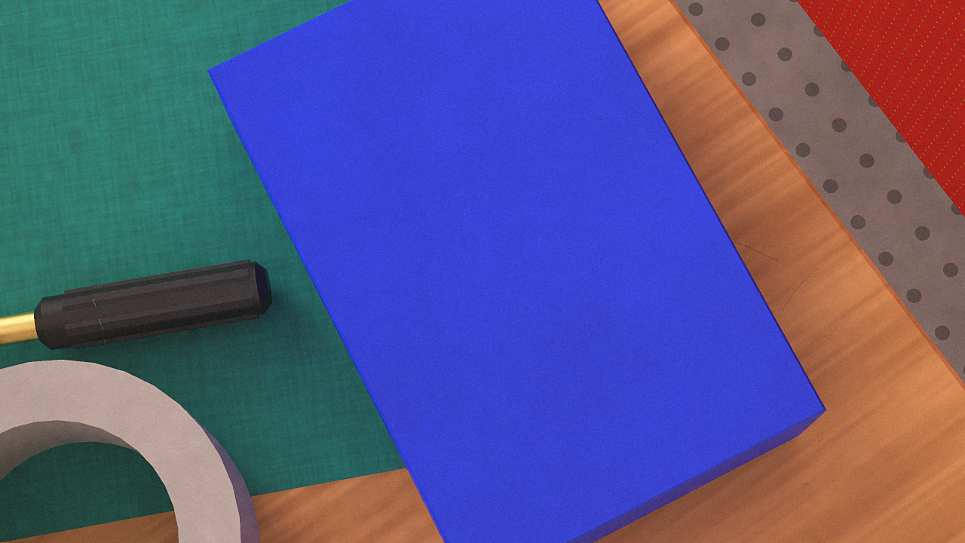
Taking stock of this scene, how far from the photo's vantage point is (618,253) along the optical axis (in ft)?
1.892

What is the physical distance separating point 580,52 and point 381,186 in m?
0.074

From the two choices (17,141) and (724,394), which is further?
(17,141)

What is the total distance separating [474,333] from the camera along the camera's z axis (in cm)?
57.2

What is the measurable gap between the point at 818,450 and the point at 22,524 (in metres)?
0.255

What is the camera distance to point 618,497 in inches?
22.08

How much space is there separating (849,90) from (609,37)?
915mm

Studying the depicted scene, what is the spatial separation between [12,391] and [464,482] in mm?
138

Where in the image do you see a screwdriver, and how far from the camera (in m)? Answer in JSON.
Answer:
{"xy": [143, 307], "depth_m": 0.614}

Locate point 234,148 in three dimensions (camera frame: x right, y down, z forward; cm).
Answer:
(-8.2, -4.1, 64.4)

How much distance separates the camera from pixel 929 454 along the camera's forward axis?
61.9 cm

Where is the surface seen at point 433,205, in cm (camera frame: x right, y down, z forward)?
(-1.5, -2.0, 58.1)

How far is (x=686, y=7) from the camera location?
1487 millimetres

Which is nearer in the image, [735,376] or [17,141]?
[735,376]

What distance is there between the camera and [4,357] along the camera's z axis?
62.9 centimetres

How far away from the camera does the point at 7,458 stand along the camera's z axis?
606 millimetres

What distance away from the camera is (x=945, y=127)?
1375 millimetres
